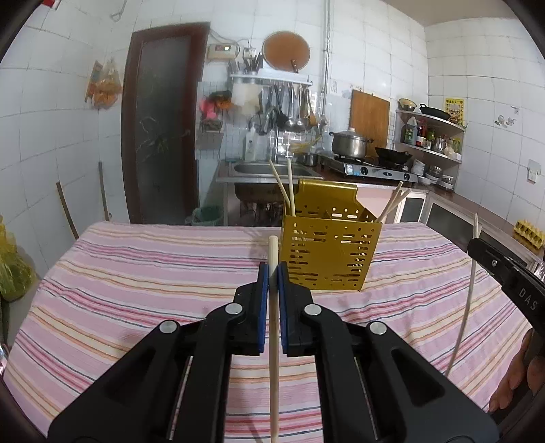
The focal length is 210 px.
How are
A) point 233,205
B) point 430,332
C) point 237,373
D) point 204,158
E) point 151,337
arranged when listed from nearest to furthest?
1. point 151,337
2. point 237,373
3. point 430,332
4. point 233,205
5. point 204,158

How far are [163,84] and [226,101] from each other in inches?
21.53

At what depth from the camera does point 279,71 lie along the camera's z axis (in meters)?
1.291

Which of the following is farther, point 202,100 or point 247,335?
point 202,100

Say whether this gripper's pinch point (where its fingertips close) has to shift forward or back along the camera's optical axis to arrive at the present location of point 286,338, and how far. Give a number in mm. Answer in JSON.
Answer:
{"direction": "back", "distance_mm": 68}

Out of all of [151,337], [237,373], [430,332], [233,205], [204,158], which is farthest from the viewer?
[204,158]

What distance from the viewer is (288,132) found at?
1459 mm

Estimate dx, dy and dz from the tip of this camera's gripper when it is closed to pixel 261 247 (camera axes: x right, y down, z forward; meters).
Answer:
(-0.023, 0.030, 0.308)

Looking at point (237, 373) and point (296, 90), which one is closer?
point (237, 373)

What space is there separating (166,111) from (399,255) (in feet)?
5.397

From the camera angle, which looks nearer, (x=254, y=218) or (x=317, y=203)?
(x=317, y=203)

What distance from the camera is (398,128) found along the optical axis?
166.7cm

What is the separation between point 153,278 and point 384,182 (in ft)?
4.487

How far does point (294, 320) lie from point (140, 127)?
5.731 ft

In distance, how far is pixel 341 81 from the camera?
1.420 m

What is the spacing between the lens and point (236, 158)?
151.7 centimetres

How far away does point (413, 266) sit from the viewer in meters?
0.393

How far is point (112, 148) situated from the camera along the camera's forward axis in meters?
1.272

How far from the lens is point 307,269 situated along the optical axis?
1.062ft

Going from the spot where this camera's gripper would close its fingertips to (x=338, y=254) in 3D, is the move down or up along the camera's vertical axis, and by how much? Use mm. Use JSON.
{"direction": "down", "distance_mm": 23}

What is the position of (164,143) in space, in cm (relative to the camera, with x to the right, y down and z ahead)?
(-82.5, -55.7, 138.6)

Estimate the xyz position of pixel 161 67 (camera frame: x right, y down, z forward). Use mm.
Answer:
(-838, -1130, 1125)

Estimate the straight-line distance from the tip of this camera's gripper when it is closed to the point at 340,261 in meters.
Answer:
0.218

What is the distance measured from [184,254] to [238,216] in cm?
102.9

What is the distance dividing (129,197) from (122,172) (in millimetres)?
222

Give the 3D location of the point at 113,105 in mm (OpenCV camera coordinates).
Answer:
(-1254, -882, 1129)

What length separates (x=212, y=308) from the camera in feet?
0.907
